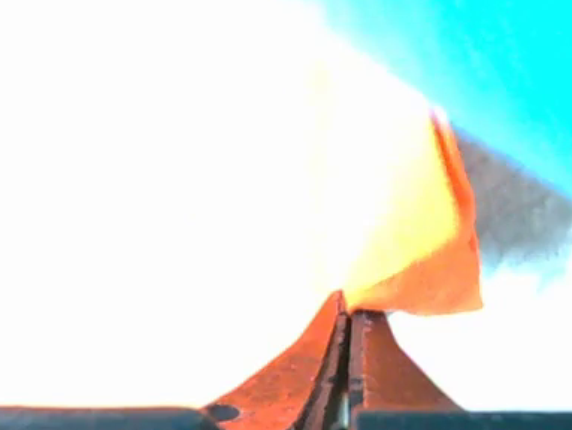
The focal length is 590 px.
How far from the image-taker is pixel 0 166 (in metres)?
0.224

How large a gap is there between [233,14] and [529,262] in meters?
0.103

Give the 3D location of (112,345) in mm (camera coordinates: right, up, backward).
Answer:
(-66, -51, -238)

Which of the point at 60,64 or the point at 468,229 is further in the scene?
the point at 60,64

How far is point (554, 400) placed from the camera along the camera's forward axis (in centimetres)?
16.1

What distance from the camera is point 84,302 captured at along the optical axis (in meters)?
0.235

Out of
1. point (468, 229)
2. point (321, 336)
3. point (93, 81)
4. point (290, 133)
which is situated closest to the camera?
point (321, 336)

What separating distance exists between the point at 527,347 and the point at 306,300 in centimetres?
7.1

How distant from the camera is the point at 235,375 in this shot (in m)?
0.219

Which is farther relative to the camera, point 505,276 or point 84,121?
point 84,121

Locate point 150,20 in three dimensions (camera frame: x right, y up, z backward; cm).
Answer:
(-3.7, 5.5, -17.3)

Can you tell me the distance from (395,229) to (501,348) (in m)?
0.048

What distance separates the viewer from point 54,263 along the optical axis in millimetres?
233

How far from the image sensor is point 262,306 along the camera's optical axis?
0.200 metres

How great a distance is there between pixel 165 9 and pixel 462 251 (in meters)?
0.105

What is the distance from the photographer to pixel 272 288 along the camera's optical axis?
0.195 meters

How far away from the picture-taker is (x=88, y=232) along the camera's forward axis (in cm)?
21.8

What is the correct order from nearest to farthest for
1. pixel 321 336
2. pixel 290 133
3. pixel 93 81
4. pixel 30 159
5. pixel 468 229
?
pixel 321 336 → pixel 468 229 → pixel 290 133 → pixel 93 81 → pixel 30 159

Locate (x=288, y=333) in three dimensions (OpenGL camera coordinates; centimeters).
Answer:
(0.1, -4.1, -20.1)

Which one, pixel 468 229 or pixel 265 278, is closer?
pixel 468 229

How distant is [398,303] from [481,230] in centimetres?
3.0

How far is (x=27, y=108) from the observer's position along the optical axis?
20.6cm

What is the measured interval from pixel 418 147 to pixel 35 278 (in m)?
0.166
